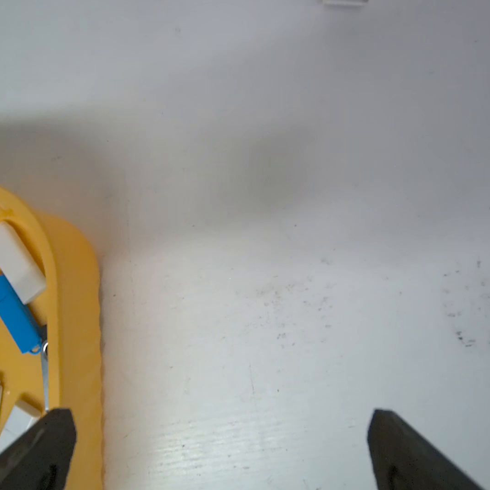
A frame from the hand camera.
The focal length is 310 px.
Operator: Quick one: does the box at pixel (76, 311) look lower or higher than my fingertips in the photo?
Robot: higher
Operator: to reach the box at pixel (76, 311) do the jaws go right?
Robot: nope
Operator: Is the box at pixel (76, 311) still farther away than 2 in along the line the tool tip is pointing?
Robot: yep
